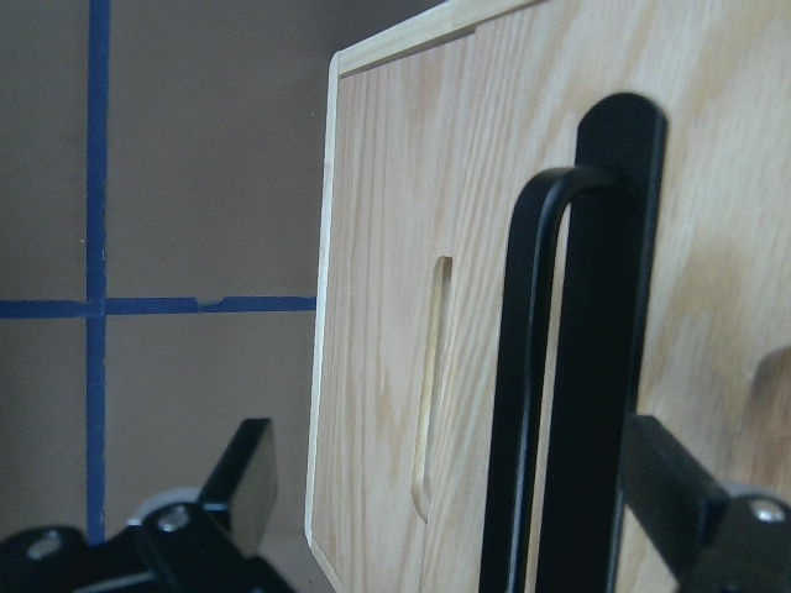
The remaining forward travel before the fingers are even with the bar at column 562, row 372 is 24 millimeters.
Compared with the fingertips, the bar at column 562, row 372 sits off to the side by 37 millimeters right.
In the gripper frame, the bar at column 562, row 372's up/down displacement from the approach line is 10 millimeters up.
